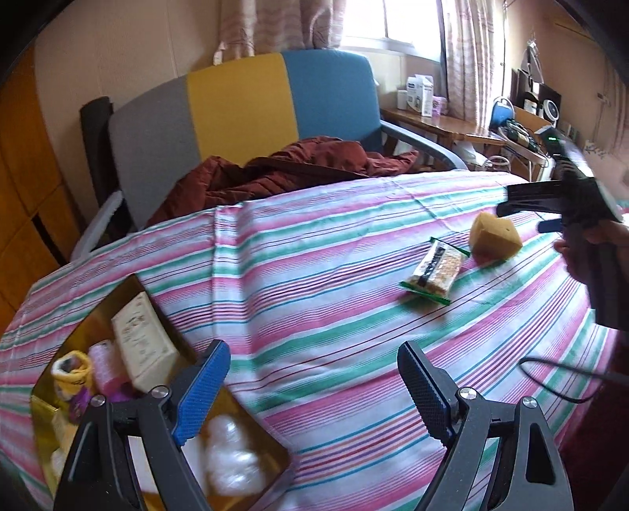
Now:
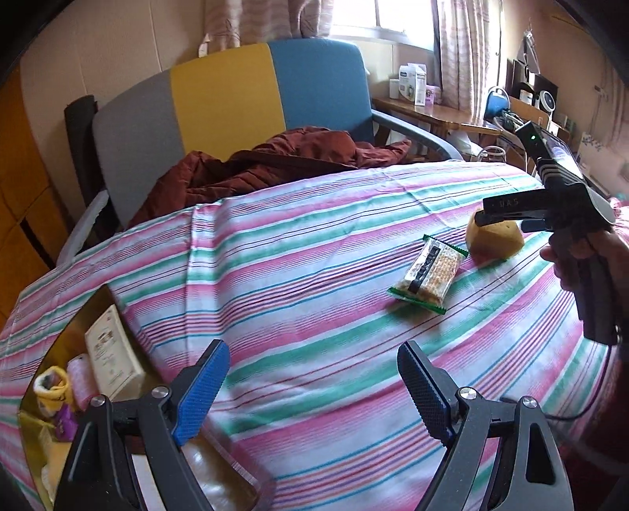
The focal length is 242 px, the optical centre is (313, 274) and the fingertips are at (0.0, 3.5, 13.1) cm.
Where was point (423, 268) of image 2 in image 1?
[430, 265]
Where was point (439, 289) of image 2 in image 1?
[445, 283]
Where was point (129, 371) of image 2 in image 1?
[162, 351]
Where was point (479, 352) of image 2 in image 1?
[481, 340]
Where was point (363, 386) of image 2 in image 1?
[378, 366]
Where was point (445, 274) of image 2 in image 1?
[450, 270]
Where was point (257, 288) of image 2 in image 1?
[280, 281]
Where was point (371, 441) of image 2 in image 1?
[388, 414]
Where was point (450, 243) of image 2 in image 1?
[454, 245]
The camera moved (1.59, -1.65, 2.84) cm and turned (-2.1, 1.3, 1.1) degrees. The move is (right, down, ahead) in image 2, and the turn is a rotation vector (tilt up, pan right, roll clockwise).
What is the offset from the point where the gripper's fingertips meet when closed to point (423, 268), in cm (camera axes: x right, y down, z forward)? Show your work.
Match in image 1: (430, 265)
Lens distortion: small
With the camera's turn undone = (430, 265) rotated by (2.1, -1.3, -1.1) degrees = (423, 254)
Parallax in y = 254 − 268 = -14 px
Pixels from centre = 254 − 274 = -20 px
Depth = (focal length × move down − pixels from centre × move ahead) ÷ parallax = (242 × (-1.65) − (-20) × 2.84) ÷ (-14) = (-399.3 − (-56.8)) ÷ (-14) = -342.5 ÷ (-14) = 24.5 cm
Right of the camera ≈ 12.1 cm
Down from the camera ≈ -0.7 cm
From the fingertips = (right, down, depth) − fingertips = (12.1, -0.7, 24.5) − (0.0, 3.5, 13.1) = (12.1, -4.2, 11.4) cm
Between the fingers? no
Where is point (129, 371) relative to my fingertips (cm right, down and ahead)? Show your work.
Match in image 1: (162, 351)
Lens distortion: too large to triangulate
Depth ≈ 14.1 cm
Right of the camera ≈ -14.7 cm
Down from the camera ≈ 7.8 cm
From the fingertips = (right, down, depth) − fingertips = (-14.7, 7.8, 14.1) − (0.0, 3.5, 13.1) = (-14.7, 4.3, 1.0) cm
Between the fingers? no
